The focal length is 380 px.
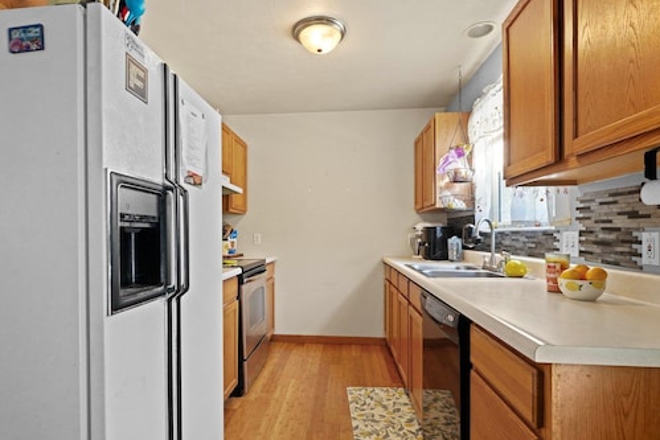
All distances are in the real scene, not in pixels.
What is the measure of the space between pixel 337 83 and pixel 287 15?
1103mm

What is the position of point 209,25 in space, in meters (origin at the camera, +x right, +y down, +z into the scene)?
(-0.76, -1.21, 2.36)

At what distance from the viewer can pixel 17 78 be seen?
0.94 metres

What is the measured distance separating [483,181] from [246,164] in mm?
2340

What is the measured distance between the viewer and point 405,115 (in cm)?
403

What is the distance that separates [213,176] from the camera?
1.71 metres

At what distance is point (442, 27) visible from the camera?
2.48 meters

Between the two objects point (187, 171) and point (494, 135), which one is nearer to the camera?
point (187, 171)

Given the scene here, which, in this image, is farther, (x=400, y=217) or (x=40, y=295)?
(x=400, y=217)

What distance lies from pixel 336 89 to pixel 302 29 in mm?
1081

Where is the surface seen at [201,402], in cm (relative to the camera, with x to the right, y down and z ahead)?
(-53, 75, 149)

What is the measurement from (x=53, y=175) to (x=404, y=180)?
343cm

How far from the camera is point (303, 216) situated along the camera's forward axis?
403 cm

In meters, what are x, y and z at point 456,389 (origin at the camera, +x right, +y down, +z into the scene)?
(0.45, 0.61, 1.36)

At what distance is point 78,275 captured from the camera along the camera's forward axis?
0.91 metres

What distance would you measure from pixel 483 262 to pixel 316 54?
1.90m

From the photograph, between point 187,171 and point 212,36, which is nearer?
point 187,171

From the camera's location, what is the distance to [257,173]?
4.07 m

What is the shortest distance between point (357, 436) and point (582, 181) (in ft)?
5.53

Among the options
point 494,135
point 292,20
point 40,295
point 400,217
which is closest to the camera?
point 40,295

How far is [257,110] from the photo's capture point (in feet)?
13.1

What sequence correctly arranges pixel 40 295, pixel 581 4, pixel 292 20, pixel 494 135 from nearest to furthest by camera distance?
pixel 40 295 → pixel 581 4 → pixel 292 20 → pixel 494 135

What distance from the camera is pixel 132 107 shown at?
1053 millimetres
